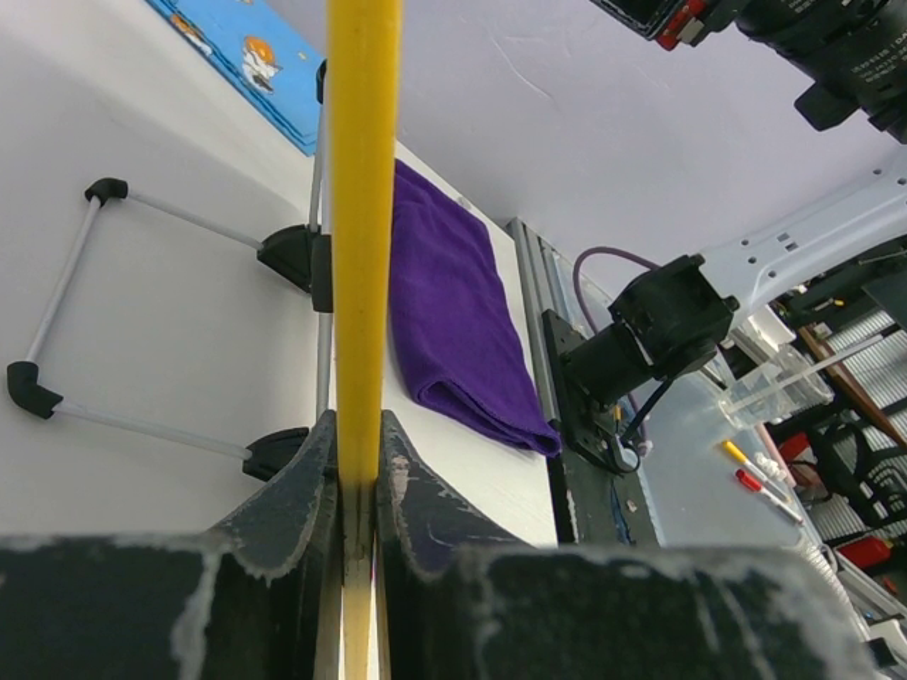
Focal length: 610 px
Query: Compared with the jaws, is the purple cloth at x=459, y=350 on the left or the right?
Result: right
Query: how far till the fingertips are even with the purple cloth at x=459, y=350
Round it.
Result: around 20 centimetres
